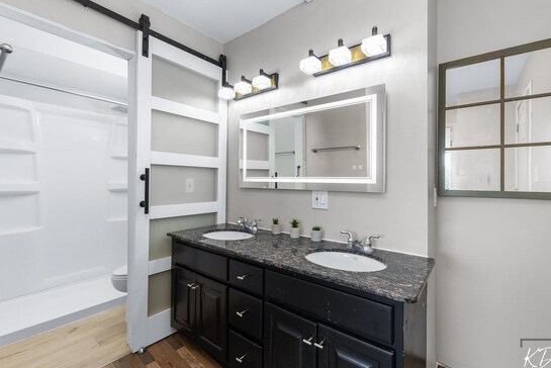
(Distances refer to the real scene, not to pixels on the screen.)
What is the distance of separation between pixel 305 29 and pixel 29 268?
3.33 metres

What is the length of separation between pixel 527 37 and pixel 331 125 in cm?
113

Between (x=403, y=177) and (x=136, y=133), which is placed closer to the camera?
(x=403, y=177)

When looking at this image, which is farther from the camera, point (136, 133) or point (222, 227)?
point (222, 227)

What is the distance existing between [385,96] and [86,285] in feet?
11.2

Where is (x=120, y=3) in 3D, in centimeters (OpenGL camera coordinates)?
(-103, 120, -186)

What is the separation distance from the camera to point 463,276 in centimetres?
162

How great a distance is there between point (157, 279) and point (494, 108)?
252 cm

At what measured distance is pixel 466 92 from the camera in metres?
1.63

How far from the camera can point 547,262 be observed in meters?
1.39

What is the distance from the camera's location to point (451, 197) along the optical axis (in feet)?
5.48

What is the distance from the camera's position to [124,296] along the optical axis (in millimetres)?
2682

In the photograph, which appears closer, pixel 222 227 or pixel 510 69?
pixel 510 69

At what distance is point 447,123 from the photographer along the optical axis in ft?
5.48

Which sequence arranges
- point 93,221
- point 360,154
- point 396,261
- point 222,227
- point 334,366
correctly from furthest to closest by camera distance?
point 93,221 → point 222,227 → point 360,154 → point 396,261 → point 334,366

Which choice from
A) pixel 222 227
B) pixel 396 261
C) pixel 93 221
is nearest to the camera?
pixel 396 261

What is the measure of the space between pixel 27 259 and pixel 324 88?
3.20m

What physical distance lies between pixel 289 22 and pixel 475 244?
6.45ft

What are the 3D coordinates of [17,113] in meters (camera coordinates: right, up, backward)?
(-2.47, 0.67, -2.70)

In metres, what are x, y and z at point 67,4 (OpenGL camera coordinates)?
(-1.20, 1.04, -1.63)

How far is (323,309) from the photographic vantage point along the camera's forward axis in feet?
3.88

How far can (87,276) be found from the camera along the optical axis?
3085 millimetres

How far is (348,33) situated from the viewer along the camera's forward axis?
68.3 inches
